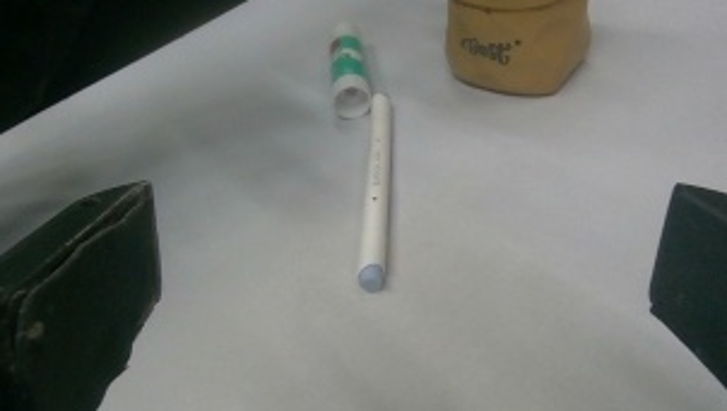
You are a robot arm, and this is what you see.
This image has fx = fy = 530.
- Work out how far pixel 270,378 is from the camera's viewpoint. A rough figure will do.
- Somewhere near 0.22 metres.
- What's the distance to the pot seen at 518,3 from the camera position? A rough figure will do.
- The camera is 0.27 metres from the pot seen at 518,3.
- What's the depth of pixel 511,385 in this frame? A rough figure will do.
- Somewhere near 0.19 metres.
- What is the distance between the camera and pixel 694,304? A rough figure will do.
- 0.08 metres or so.
- How far is the pot seen at 518,3 from pixel 237,92? A rough figure will do.
- About 0.22 metres, straight-line.
- Is pixel 321,203 less than 0.2 metres away from where the picture was taken?
- No.
- Depth to pixel 251,277, please. A rough figure will do.
- Estimated at 0.26 metres.
